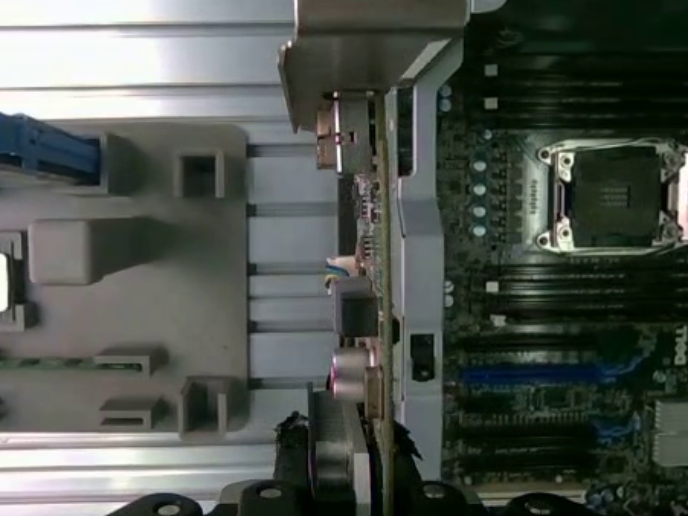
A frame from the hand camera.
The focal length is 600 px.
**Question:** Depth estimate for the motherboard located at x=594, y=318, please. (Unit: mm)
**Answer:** Around 403 millimetres

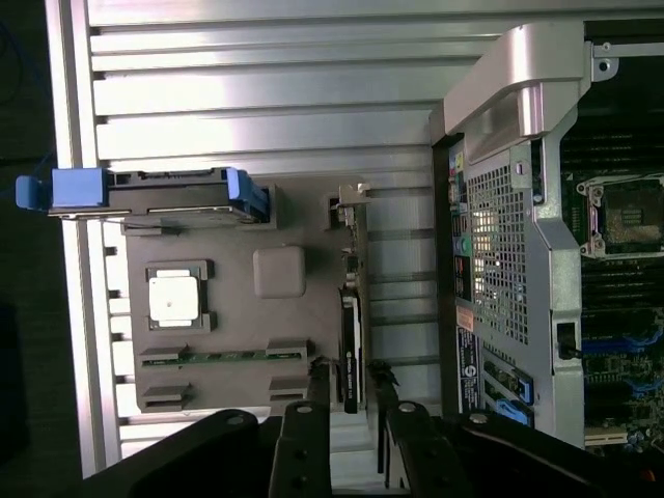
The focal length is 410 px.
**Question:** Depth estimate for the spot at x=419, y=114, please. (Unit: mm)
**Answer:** Around 376 millimetres

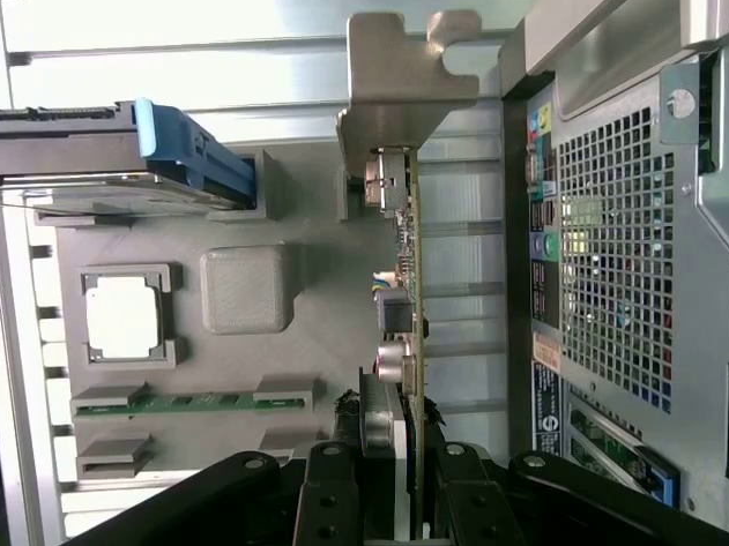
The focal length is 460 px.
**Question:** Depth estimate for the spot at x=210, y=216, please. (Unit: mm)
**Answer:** Around 245 millimetres

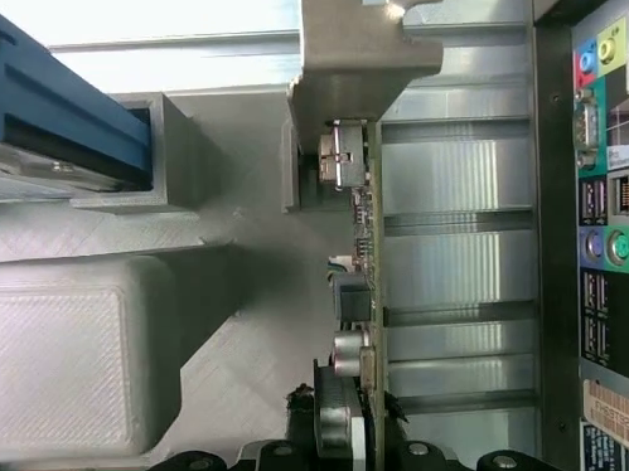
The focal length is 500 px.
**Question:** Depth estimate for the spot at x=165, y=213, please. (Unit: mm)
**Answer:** Around 206 millimetres

